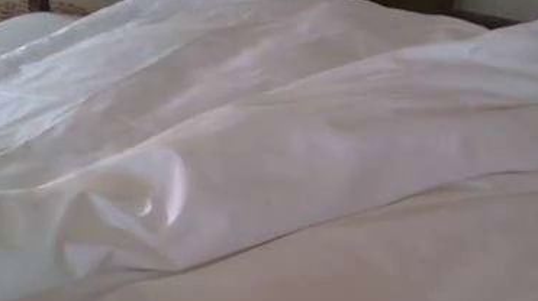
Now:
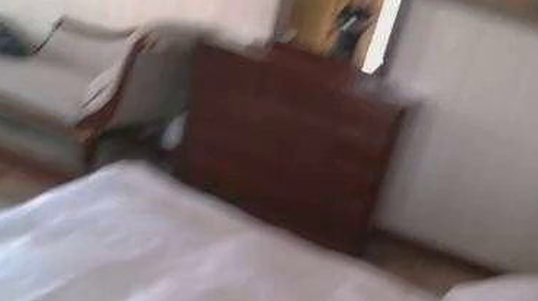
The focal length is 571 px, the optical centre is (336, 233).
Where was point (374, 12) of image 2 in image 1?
out of view
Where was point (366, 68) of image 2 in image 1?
out of view
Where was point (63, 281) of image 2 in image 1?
[178, 48]
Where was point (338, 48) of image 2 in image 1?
out of view
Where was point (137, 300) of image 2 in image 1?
[247, 56]
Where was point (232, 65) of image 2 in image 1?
out of view
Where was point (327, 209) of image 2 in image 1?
out of view
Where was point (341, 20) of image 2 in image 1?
out of view
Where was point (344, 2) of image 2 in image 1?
out of view
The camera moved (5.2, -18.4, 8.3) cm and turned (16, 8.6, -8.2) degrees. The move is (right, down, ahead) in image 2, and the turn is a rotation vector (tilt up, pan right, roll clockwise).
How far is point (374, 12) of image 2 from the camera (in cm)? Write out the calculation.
Match in image 1: out of view, so can't triangulate
Depth ≈ 292.9 cm
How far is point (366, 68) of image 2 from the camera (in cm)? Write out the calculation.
Match in image 1: out of view, so can't triangulate
Depth ≈ 302.2 cm
